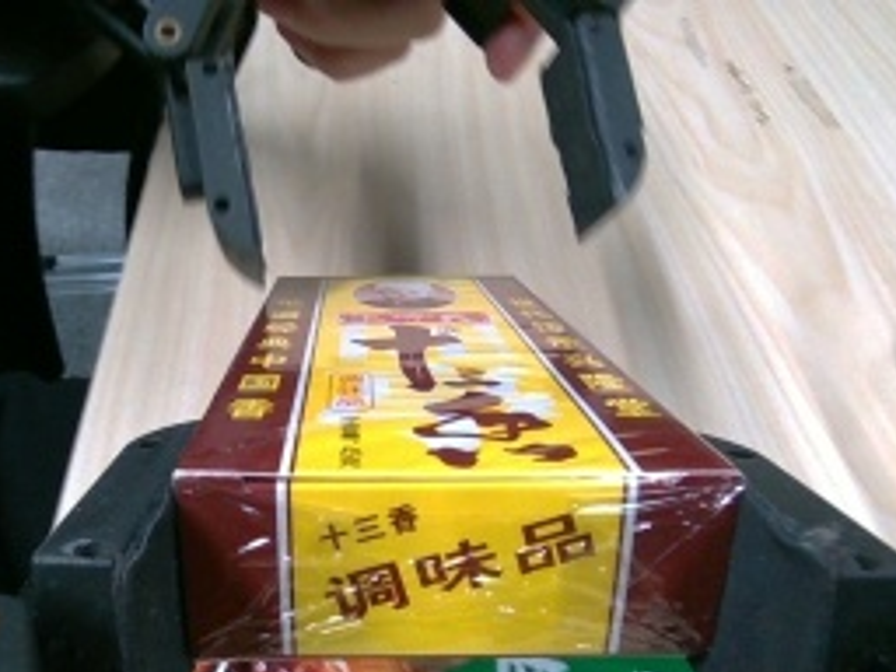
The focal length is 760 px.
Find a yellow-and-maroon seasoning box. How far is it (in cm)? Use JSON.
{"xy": [449, 498], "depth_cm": 7.4}
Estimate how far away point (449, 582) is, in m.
0.08
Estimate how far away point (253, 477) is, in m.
0.07
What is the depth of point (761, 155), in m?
0.30
